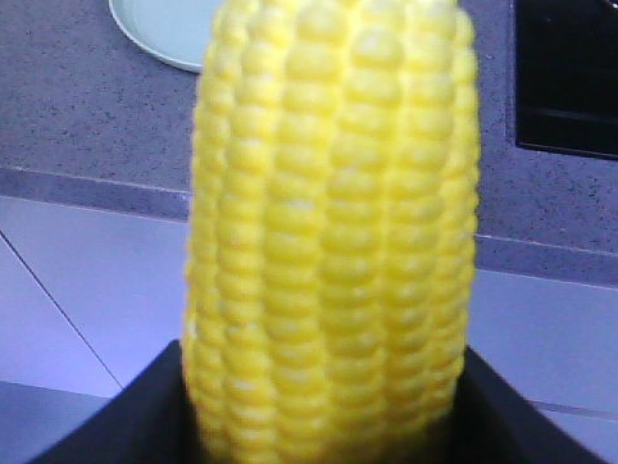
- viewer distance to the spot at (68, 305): 74.6 cm.
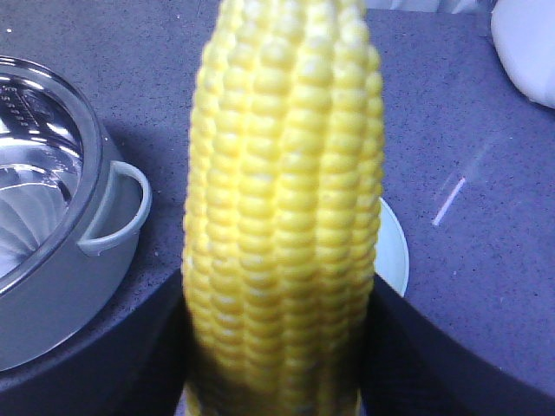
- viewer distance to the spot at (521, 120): 51.2 cm.
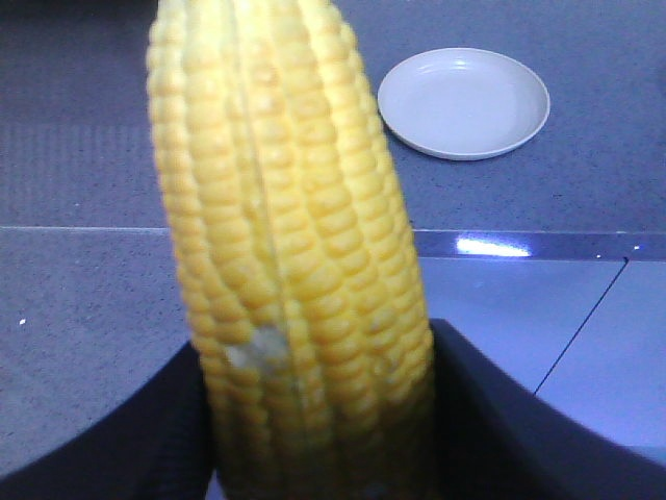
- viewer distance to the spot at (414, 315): 9.9 cm.
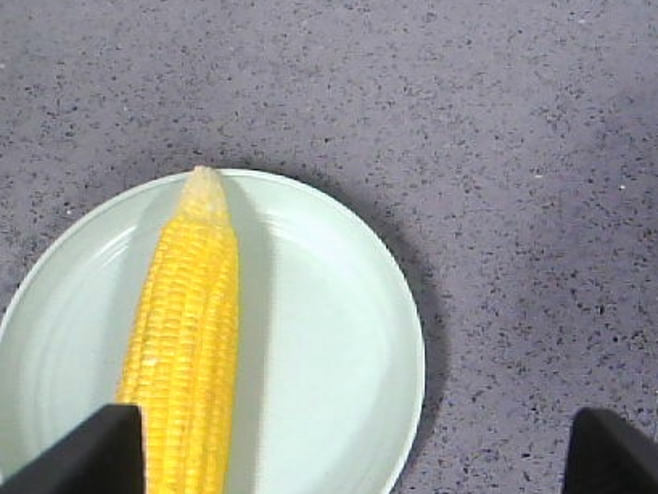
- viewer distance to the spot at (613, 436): 10.4 cm.
